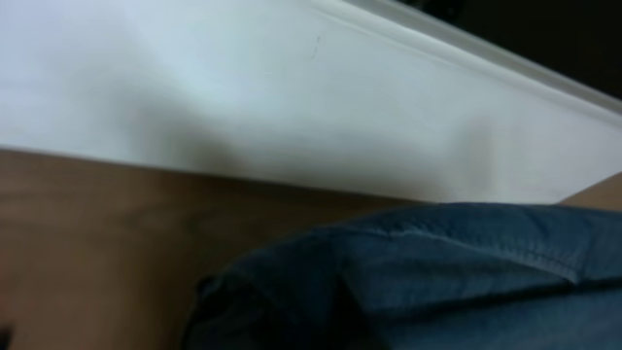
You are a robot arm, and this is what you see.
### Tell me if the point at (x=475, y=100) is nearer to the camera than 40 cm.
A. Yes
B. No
B. No

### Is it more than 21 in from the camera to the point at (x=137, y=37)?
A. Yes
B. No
B. No

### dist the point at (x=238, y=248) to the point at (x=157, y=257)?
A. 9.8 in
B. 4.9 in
B. 4.9 in

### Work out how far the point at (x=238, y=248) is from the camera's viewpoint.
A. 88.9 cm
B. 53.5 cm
B. 53.5 cm

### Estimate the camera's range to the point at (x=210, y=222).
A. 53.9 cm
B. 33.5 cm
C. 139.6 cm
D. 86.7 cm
A. 53.9 cm

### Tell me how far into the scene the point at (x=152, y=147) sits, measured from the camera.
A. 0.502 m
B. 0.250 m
A. 0.502 m

